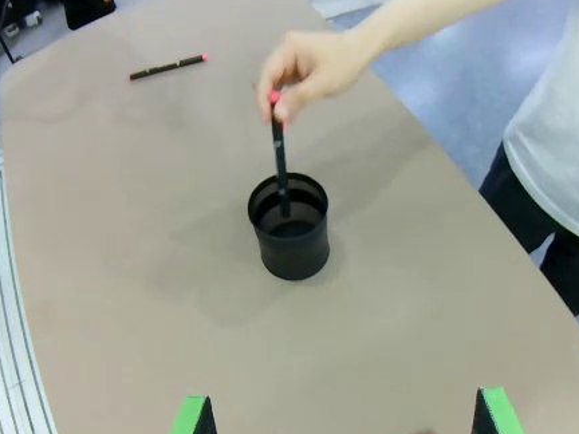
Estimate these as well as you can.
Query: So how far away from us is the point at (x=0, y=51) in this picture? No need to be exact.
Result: 253 cm
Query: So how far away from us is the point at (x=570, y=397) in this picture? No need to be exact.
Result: 45 cm
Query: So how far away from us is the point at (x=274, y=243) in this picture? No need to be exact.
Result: 49 cm
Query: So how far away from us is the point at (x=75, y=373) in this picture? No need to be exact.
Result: 52 cm
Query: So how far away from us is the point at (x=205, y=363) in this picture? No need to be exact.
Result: 51 cm
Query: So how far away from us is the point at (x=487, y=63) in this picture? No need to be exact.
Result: 211 cm
